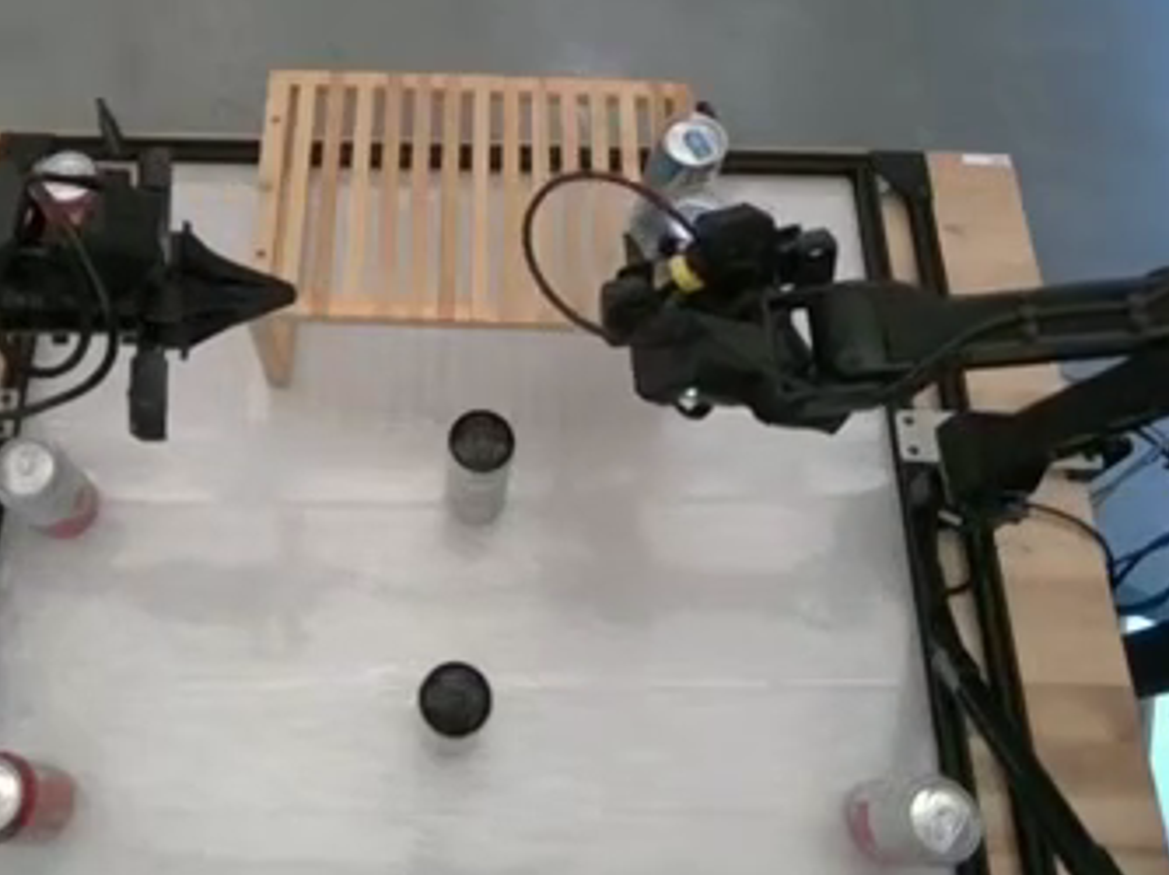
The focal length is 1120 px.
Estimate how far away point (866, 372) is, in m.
0.68
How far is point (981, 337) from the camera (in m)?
0.68
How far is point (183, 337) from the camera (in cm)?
66.0
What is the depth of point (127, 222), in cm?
60.3
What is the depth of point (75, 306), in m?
0.64
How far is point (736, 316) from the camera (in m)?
0.78
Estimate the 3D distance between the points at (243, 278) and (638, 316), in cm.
29.8
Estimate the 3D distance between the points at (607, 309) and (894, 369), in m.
0.21
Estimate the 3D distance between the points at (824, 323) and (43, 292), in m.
0.47
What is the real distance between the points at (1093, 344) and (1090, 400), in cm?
17.5
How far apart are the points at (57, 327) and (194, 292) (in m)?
0.08
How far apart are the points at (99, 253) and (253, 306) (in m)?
0.11
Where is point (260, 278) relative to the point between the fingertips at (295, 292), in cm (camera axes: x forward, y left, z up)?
-1.0, 2.0, 0.8
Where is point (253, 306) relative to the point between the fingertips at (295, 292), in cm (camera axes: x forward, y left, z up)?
-1.3, 2.4, -0.9
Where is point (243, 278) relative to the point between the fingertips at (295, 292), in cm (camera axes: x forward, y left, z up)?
-1.5, 3.0, 0.8
